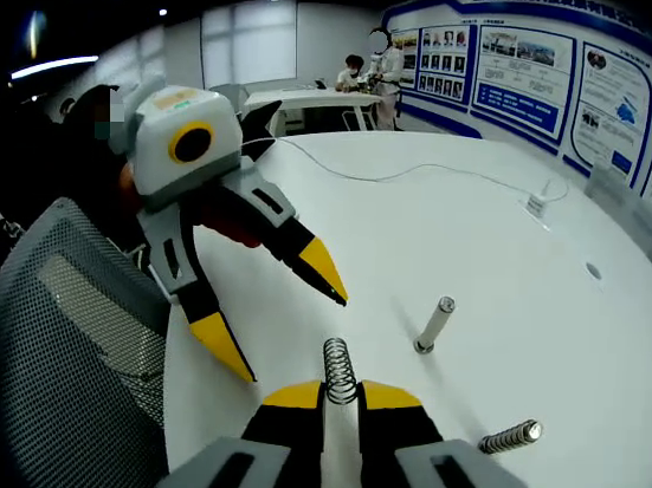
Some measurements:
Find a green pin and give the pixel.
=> I can't tell, because I don't see any green pin.
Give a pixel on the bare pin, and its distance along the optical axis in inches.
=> (433, 325), 6 in
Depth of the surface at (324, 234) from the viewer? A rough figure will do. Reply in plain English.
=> The distance between the lens and the surface at (324, 234) is 12 in.
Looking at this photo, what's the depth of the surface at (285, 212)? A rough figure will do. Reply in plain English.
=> The range from the camera to the surface at (285, 212) is 7 in.
